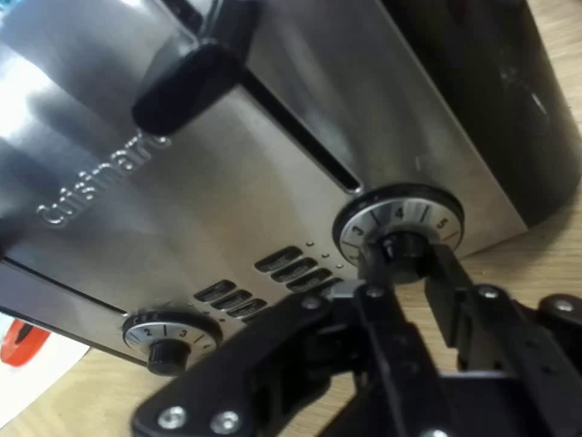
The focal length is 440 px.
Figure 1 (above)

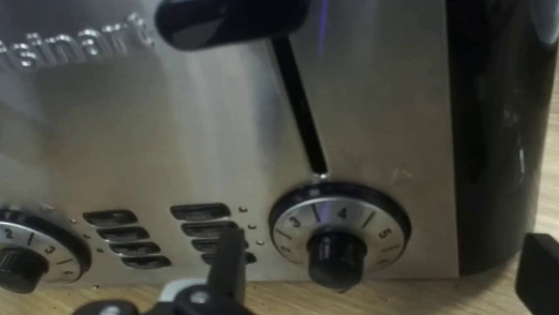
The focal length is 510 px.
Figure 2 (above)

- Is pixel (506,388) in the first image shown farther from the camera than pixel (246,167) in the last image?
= No
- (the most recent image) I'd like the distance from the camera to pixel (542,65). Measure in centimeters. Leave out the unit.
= 14.1
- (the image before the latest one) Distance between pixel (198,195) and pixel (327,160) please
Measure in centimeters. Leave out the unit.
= 4.7
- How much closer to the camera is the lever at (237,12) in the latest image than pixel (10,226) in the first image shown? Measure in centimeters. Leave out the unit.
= 7.2
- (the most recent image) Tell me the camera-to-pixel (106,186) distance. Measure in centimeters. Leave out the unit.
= 18.2
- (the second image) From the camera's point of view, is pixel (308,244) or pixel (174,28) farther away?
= pixel (308,244)
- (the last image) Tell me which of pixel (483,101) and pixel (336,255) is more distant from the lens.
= pixel (336,255)
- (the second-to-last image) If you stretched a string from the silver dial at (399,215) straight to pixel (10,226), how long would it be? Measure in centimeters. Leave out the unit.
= 14.2
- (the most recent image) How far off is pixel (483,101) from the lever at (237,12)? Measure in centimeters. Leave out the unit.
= 7.4
